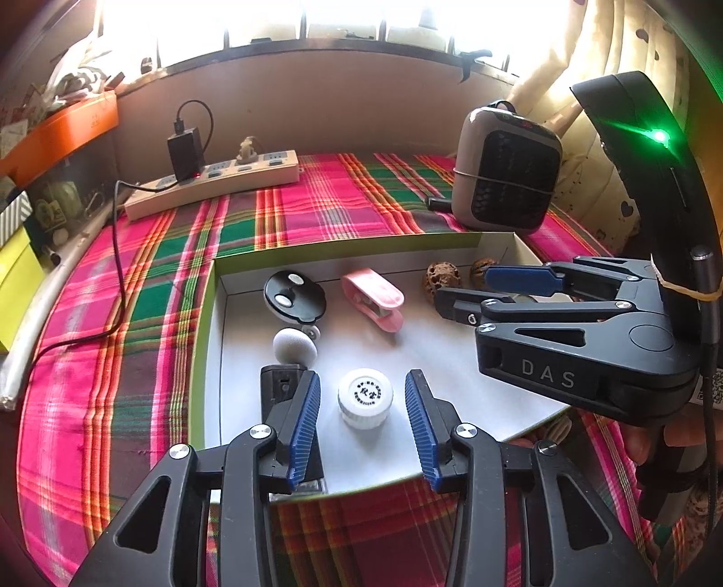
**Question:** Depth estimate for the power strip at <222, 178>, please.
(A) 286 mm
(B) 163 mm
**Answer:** A

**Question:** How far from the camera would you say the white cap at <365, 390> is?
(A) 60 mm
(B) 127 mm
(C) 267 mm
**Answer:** B

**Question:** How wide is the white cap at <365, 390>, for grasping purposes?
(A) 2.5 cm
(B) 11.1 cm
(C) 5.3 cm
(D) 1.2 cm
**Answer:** A

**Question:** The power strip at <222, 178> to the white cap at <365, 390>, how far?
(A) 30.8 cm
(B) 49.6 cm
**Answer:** A

